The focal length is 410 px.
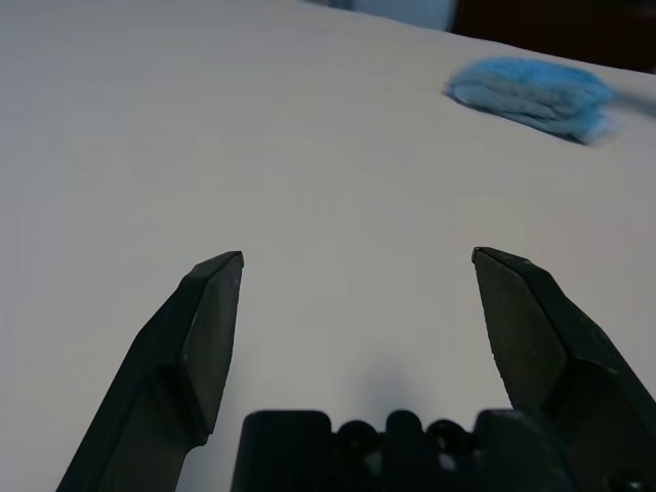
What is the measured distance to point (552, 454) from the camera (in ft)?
0.177

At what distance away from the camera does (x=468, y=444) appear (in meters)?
0.057

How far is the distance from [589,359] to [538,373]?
13 mm

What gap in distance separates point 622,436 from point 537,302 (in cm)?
3.0

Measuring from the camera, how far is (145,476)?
0.229 feet

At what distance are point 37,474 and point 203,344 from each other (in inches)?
4.22

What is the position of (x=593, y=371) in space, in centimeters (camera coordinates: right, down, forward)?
(4.9, 2.3, 7.5)

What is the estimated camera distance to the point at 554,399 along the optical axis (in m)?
0.081

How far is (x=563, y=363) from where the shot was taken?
0.255 ft

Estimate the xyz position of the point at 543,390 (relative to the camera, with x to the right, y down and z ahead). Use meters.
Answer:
(0.044, 0.030, 0.083)

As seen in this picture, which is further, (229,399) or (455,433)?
(229,399)

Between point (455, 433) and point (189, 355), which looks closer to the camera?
point (455, 433)

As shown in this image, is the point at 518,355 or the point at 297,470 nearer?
the point at 297,470

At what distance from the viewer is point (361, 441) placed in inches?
2.41

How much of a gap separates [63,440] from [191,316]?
0.111m

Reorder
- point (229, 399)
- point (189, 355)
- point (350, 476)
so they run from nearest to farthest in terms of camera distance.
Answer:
point (350, 476) → point (189, 355) → point (229, 399)

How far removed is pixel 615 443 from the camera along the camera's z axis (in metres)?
0.069

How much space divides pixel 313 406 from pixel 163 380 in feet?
0.356

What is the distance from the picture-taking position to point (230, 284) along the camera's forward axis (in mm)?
113

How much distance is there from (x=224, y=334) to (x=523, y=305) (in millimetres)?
74

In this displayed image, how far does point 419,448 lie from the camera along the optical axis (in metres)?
0.057

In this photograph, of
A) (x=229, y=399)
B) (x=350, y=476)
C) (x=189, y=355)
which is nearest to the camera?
(x=350, y=476)

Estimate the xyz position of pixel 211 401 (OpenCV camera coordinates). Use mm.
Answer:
(-26, 35, 90)
